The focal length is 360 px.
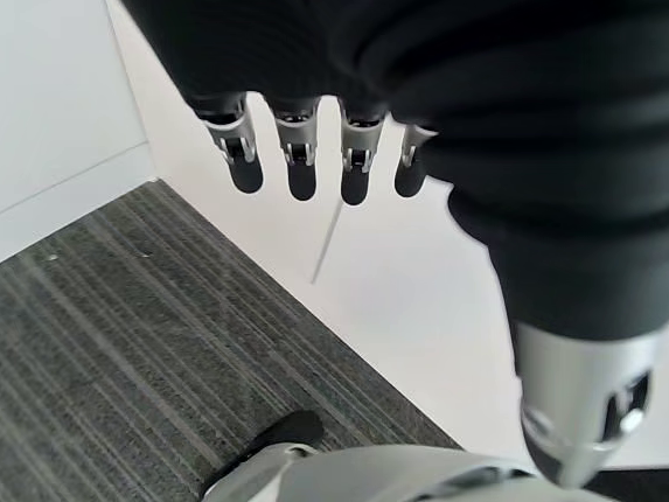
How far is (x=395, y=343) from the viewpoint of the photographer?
569 mm

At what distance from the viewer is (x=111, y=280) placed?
64.3 centimetres

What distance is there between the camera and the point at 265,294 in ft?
2.203

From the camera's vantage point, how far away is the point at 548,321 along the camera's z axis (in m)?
0.060

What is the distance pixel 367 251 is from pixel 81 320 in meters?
0.477

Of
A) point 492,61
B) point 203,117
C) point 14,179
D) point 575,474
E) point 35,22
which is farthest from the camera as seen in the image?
point 14,179

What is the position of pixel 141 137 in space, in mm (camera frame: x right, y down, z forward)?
(-341, -202, 682)

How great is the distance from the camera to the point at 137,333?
60.8 centimetres

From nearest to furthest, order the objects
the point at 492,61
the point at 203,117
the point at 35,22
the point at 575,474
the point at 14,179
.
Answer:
the point at 492,61, the point at 575,474, the point at 203,117, the point at 35,22, the point at 14,179

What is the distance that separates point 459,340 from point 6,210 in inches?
27.38

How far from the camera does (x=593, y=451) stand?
0.071 m

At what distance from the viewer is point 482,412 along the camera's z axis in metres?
0.507

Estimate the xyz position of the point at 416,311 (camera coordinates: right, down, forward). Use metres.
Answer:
(0.108, 0.080, 0.470)

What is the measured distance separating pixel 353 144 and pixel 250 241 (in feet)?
1.905

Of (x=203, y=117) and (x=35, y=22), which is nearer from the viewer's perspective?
(x=203, y=117)

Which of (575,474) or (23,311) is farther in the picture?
(23,311)

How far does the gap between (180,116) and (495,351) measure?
0.591m

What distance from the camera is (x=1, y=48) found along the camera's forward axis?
1.496 ft

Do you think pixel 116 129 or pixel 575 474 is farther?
pixel 116 129

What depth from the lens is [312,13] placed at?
63 mm

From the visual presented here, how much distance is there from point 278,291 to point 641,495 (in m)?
0.571

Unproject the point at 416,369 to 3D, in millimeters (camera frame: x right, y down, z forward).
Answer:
(133, 193, 576)

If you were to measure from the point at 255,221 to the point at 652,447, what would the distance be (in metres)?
0.614
